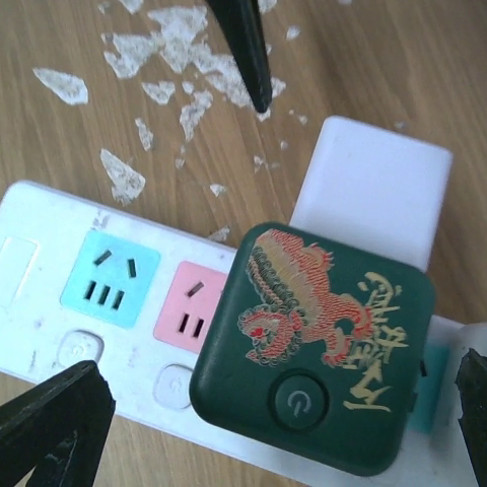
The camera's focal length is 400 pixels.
Question: Is the dark green block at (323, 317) inside 2 in of the manipulator's finger tips?
Answer: Yes.

Question: Which ways, and how much each, should the gripper shift so its fingertips land on the round power button?
Answer: 0.1 in right, 0.2 in down and 0.0 in back, gripper frame.

